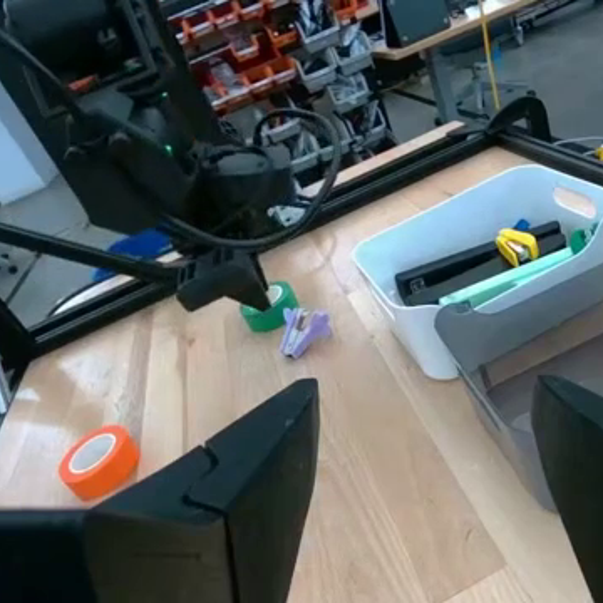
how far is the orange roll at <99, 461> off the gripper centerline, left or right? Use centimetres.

24.5 left

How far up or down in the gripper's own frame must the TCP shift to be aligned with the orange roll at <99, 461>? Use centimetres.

23.1 down

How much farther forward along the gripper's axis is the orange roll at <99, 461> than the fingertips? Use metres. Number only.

0.289

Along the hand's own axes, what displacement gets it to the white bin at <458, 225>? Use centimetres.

6.9 right, 5.3 down and 41.0 forward

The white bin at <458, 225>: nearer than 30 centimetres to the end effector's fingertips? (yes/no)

No

